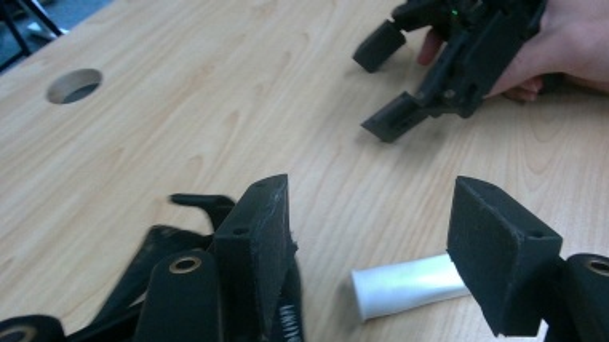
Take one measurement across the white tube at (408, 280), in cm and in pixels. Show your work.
True size ≈ 2.2 cm
Endpoints: (404, 262), (415, 306)
Size in pixels = √((415 − 404)² + (306 − 262)²) = 45 px
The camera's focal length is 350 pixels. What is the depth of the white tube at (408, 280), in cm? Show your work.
Depth = focal length × true size / size in pixels = 350 × 2.2 / 45 = 17.1 cm
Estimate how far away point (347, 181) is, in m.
0.234
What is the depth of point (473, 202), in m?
0.092
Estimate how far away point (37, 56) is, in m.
0.348
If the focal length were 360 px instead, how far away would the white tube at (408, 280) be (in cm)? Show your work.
Depth = focal length × true size / size in pixels = 360 × 2.2 / 45 = 17.6 cm
